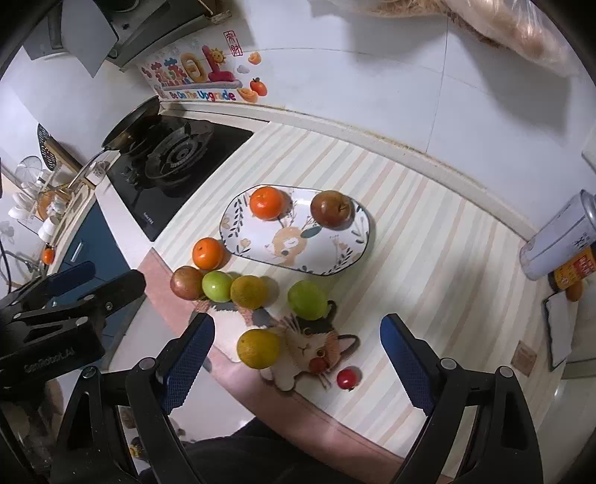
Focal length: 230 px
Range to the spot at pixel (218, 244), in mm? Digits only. 410
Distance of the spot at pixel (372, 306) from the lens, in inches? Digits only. 13.5
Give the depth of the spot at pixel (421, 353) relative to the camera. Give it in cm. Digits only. 7.7
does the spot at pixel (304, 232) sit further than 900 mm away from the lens No.
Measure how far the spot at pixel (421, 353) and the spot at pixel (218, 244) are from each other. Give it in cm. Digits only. 39.0
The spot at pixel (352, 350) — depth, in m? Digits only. 0.322
